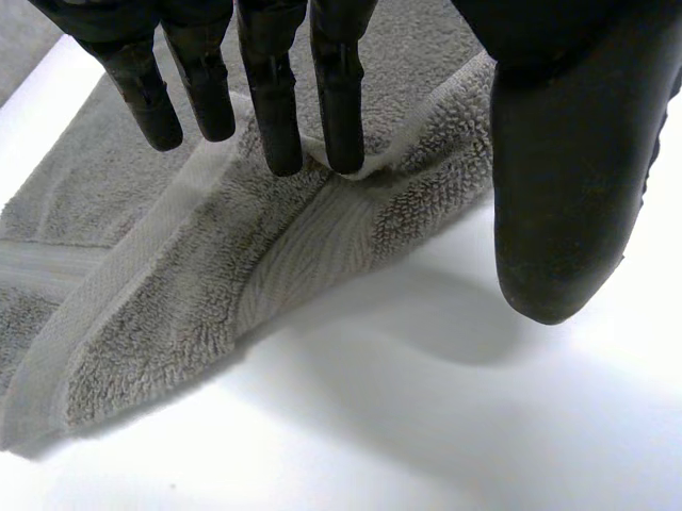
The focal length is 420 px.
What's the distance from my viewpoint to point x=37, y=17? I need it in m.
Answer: 0.606
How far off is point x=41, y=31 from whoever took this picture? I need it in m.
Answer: 0.610
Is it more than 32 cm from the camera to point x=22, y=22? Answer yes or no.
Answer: yes
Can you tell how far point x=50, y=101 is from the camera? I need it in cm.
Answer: 49.2
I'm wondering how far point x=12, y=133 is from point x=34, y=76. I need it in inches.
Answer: 5.8
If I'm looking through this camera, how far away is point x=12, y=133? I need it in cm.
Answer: 49.3
